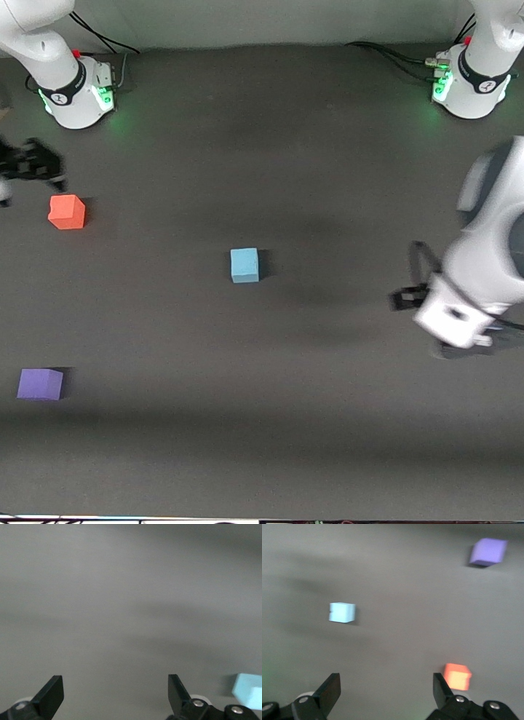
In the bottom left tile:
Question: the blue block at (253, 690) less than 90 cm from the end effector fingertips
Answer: yes

